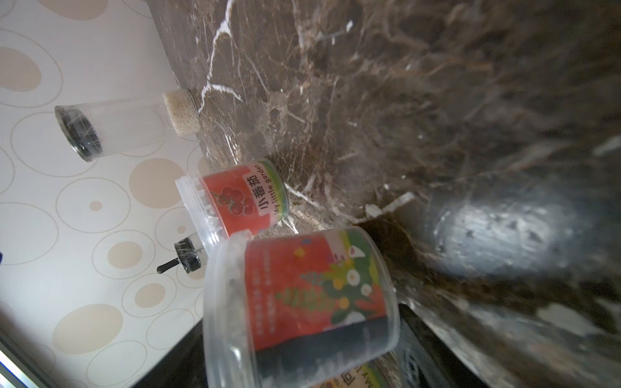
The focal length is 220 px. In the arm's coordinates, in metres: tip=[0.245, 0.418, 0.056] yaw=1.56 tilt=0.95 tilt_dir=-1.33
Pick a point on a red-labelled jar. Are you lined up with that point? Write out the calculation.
Red-labelled jar: at (302, 302)
Where the gripper would land if lowered straight down: (376, 263)
Gap right in the image ≈ 0.004 m
Gap up in the image ≈ 0.025 m (measured in the arm's xy plane; from this camera angle, the point appears below the landing spot)
Image right, in the arm's axes = (cos(yaw), sin(yaw)) = (cos(1.56), sin(1.56)) = (0.011, 1.000)
Image up, in the arm's axes = (-sin(yaw), cos(yaw)) = (-1.000, 0.011)
Move = gap right × image right + gap up × image up = 0.004 × (0.011, 1.000) + 0.025 × (-1.000, 0.011) = (-0.025, 0.004) m
New position = tip + move = (0.245, 0.418) + (-0.025, 0.004) = (0.220, 0.422) m
Distance to move = √((-0.025)² + 0.004²) = 0.025 m
Lined up (within 0.02 m)? 0.025 ≥ 0.02, so no
